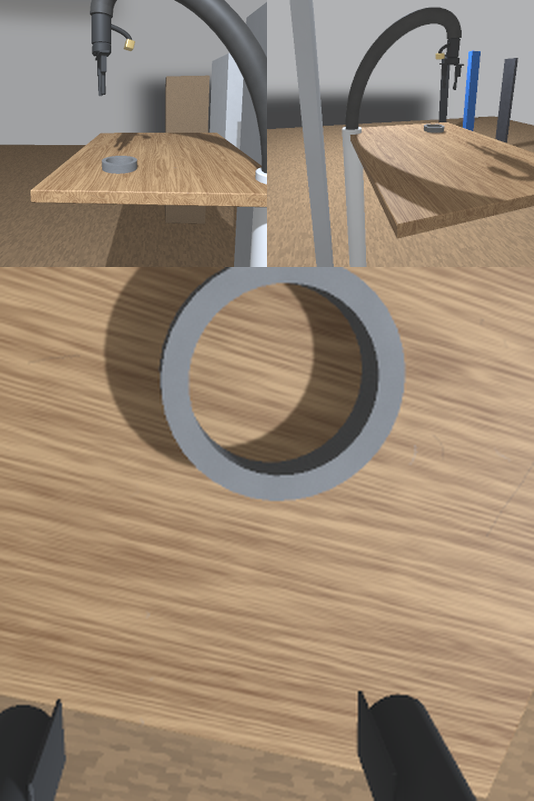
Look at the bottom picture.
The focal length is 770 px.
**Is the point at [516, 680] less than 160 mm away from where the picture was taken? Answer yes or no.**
No

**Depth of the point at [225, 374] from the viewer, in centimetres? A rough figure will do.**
32 cm or so.

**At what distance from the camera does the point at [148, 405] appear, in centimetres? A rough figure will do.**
32 cm, roughly.

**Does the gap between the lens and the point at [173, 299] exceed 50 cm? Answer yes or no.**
No

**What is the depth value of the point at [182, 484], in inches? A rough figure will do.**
Close to 13 in.

